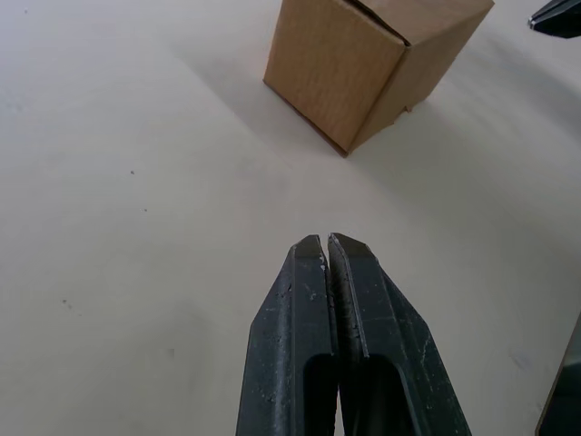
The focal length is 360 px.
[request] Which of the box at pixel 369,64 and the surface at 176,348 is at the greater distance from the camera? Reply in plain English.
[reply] In this photo, of the box at pixel 369,64 and the surface at 176,348, the more distant one is the box at pixel 369,64.
